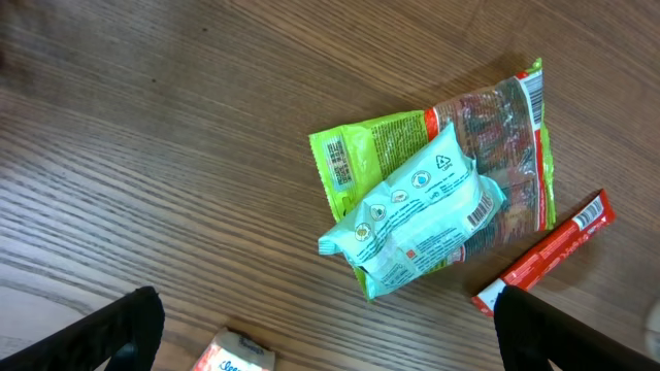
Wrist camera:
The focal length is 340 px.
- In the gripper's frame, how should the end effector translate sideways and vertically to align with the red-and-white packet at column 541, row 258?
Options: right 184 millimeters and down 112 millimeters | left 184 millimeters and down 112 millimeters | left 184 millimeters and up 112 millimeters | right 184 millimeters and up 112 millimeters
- right 184 millimeters and down 112 millimeters
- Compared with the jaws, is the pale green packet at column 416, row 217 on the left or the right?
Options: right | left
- right
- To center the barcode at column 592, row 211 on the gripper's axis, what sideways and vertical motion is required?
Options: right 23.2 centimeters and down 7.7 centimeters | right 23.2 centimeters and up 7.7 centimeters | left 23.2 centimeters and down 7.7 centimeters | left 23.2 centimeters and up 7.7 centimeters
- right 23.2 centimeters and down 7.7 centimeters
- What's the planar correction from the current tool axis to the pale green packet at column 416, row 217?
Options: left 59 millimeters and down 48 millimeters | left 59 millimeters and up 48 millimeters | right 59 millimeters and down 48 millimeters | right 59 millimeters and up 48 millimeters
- right 59 millimeters and down 48 millimeters
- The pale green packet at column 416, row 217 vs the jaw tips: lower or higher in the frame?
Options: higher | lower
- higher
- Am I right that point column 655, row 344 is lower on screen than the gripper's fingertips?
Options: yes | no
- yes
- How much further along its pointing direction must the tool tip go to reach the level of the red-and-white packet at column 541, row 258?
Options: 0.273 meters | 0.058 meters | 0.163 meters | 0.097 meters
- 0.163 meters
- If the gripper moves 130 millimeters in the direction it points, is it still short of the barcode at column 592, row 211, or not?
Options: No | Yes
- Yes
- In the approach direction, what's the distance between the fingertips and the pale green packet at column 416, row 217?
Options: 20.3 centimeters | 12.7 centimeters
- 12.7 centimeters
